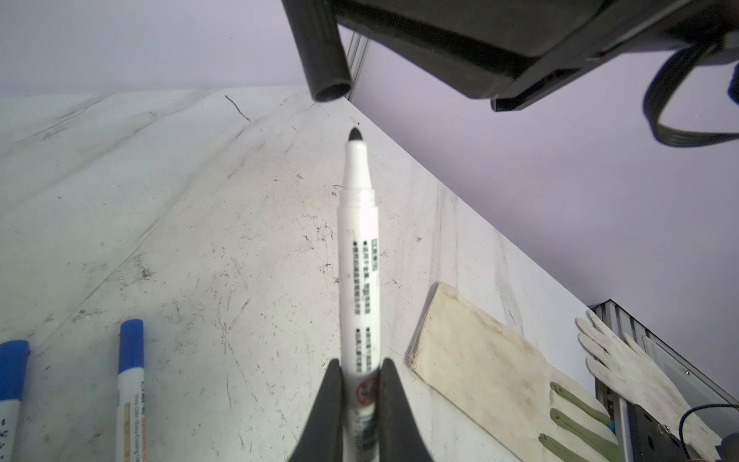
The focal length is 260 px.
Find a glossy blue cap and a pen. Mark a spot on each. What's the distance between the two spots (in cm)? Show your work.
Glossy blue cap: at (132, 328), depth: about 19.2 cm
Pen: at (358, 209), depth: about 7.0 cm
Gap across the image: about 18.5 cm
Depth gap = 19.2 - 7.0 = 12.2 cm
Total distance = sqrt(gap across the image^2 + depth gap^2) = sqrt(18.5^2 + 12.2^2) = 22.2 cm
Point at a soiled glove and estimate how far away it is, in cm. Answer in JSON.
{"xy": [627, 369], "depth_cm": 39.3}
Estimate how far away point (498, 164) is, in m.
0.53
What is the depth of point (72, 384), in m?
0.17
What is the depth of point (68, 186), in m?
0.25
